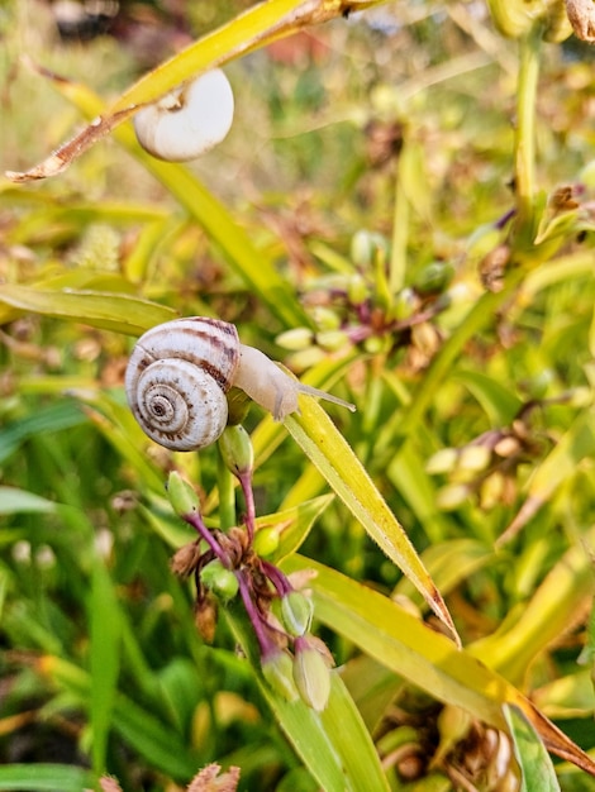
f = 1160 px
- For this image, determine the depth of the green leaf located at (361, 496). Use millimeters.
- 154 mm.
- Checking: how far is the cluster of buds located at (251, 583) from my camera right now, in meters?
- 0.167 m.
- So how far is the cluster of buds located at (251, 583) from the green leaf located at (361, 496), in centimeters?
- 2.4 cm.
